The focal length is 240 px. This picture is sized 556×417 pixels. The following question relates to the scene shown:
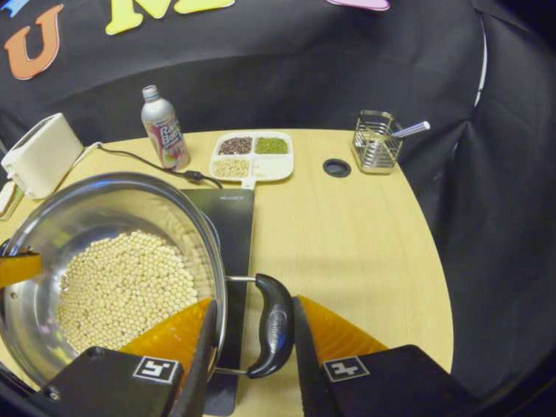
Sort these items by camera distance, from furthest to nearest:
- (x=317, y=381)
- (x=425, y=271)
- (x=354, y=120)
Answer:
1. (x=354, y=120)
2. (x=425, y=271)
3. (x=317, y=381)

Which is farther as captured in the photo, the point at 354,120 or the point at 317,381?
the point at 354,120

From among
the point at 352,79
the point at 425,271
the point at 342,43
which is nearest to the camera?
the point at 425,271

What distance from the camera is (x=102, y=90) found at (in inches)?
18.74

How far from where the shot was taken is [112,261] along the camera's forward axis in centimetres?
20.2

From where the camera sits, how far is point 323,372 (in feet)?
0.217

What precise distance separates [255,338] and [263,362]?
147 mm

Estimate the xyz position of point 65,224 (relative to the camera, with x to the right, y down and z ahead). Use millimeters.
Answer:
(-236, 20, 190)

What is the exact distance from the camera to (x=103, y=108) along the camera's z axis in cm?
52.7

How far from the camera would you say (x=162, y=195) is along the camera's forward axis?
0.601 ft

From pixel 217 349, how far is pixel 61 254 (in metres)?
0.239

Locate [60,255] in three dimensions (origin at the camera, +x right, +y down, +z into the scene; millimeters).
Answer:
(-254, 65, 189)

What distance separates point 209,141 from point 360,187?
0.344 metres

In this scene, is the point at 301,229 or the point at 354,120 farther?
the point at 354,120

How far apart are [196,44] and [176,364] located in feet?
2.126

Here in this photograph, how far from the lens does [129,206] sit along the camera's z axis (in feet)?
0.670

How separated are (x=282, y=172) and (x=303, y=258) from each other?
0.585 feet

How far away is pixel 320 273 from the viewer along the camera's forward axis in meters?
0.299

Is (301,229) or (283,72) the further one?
(283,72)

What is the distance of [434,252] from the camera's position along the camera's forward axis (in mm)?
309

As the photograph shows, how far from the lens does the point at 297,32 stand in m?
0.409

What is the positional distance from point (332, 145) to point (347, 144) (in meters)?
0.034

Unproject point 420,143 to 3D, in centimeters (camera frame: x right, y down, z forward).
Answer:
(45.7, -22.8, 63.2)
